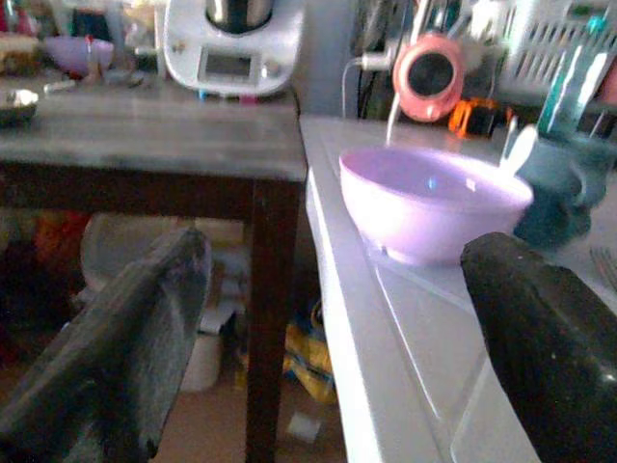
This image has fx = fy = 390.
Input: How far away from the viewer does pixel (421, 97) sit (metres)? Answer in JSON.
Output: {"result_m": 0.744}
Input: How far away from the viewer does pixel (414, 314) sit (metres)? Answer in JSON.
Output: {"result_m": 0.240}
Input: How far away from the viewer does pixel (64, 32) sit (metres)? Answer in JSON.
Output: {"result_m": 0.965}
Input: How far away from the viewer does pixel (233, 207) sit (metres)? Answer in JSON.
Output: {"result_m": 0.517}
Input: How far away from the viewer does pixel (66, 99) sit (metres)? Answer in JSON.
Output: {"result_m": 0.669}
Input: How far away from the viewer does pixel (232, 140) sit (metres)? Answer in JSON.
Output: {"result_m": 0.556}
